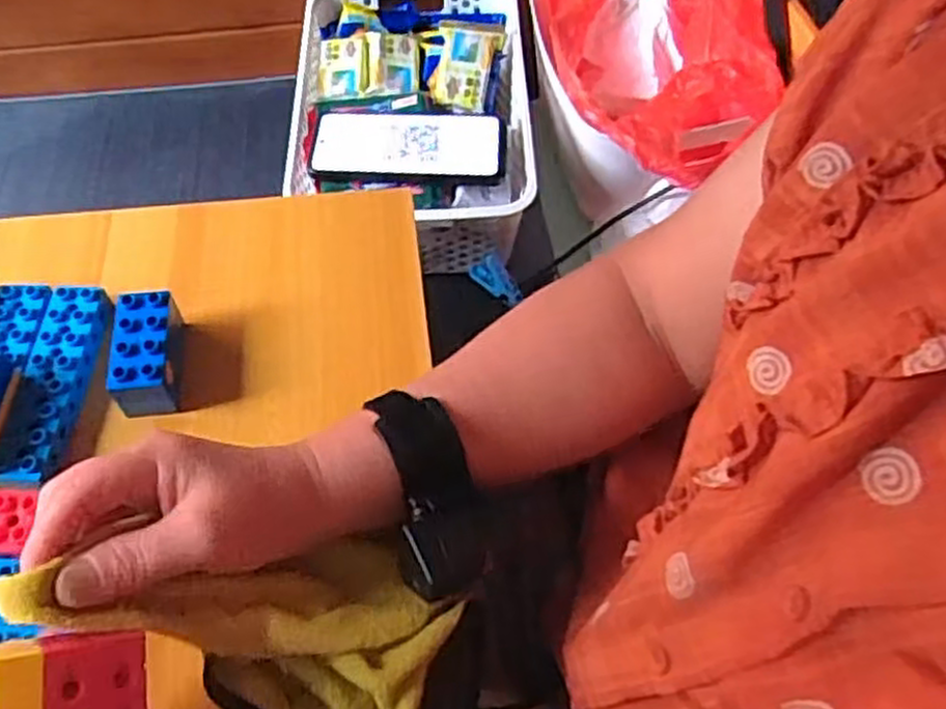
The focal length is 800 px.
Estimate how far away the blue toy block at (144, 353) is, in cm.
47.1
